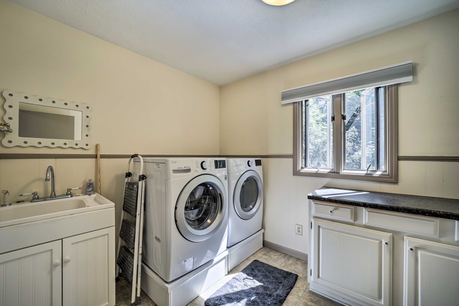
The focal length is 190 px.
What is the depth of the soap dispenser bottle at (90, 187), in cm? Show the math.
Edge pixels: (89, 178), (89, 195)
Physical size ~ 15.8 cm
Size in pixels = 195 - 178 = 17 px
Distance from the camera = focal length * physical size / size in pixels = 190 * 15.8 / 17 = 176.6 cm
